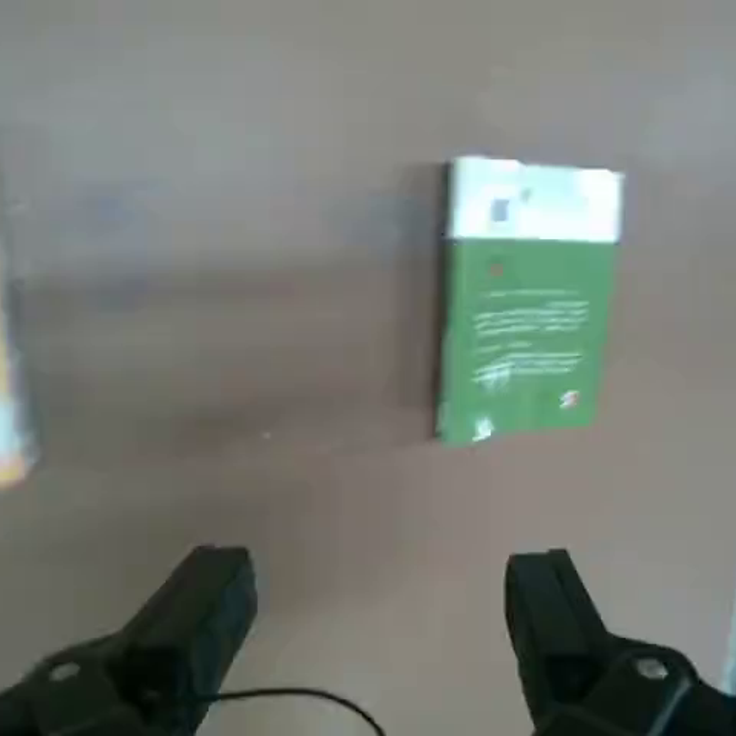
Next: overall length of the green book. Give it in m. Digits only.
0.240
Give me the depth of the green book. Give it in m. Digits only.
0.531
